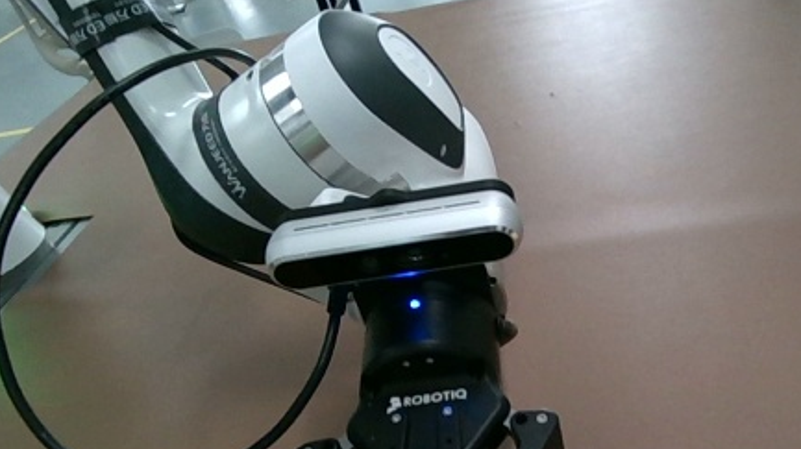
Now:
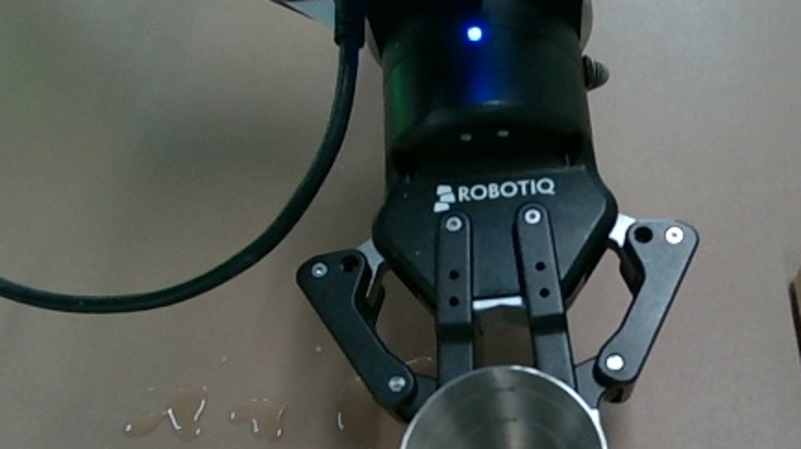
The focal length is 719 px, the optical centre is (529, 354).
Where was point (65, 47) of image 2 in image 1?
[99, 391]
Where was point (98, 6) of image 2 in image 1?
[130, 357]
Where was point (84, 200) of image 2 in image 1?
out of view
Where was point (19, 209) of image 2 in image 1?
out of view
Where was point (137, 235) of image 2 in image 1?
out of view
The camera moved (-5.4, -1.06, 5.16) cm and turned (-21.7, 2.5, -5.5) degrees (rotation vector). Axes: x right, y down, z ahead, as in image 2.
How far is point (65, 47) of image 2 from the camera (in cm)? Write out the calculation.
In image 1: (99, 391)
Lens distortion: small
Without the rotation = (99, 391) rotated by (21.7, -2.5, 5.5) degrees = (36, 58)
Parallax in x = 36 - 65 = -29 px
Pixels from centre = 36 - 529 = -493 px
Depth = (focal length * move right - pixels from centre * move ahead) / parallax = (719 * (-5.4) - (-493) * 5.16) / (-29) = (-3882.6 - (-2543.88)) / (-29) = -1338.72 / (-29) = 46.2 cm
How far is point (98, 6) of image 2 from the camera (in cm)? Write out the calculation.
In image 1: (130, 357)
Lens distortion: small
Without the rotation = (130, 357) rotated by (21.7, -2.5, 5.5) degrees = (66, 21)
Parallax in x = 66 - 98 = -32 px
Pixels from centre = 66 - 529 = -463 px
Depth = (focal length * move right - pixels from centre * move ahead) / parallax = (719 * (-5.4) - (-463) * 5.16) / (-32) = (-3882.6 - (-2389.08)) / (-32) = -1493.52 / (-32) = 46.7 cm
